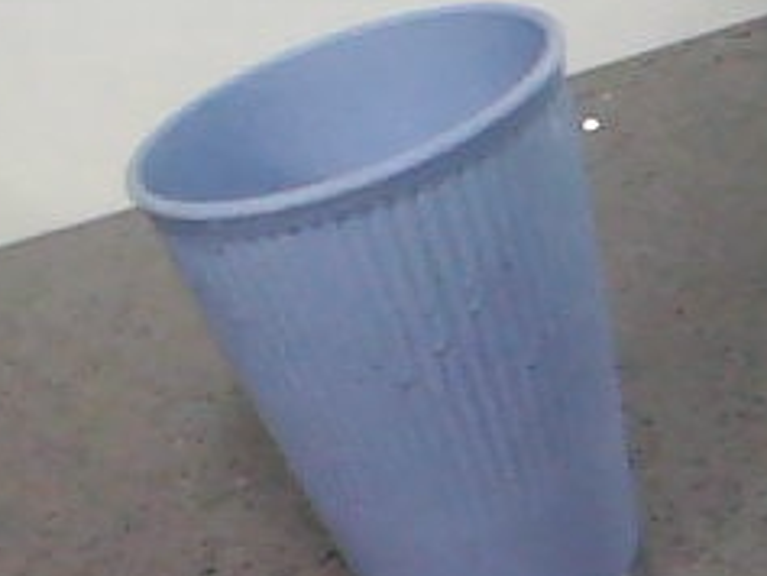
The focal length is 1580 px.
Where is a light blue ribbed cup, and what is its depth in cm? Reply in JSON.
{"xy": [373, 211], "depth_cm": 25.1}
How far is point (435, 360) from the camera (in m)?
0.266
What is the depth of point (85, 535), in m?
0.399
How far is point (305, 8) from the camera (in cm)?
57.0
